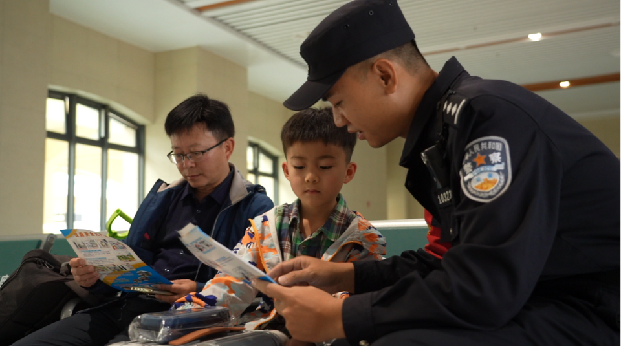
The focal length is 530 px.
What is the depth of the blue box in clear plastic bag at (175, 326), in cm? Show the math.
Edge pixels: (128, 332), (235, 319)
True size ≈ 30.7 cm
Size in pixels = √((235 - 128)² + (332 - 319)²) = 108 px
Distance = focal length × true size / size in pixels = 530 × 30.7 / 108 = 150.7 cm
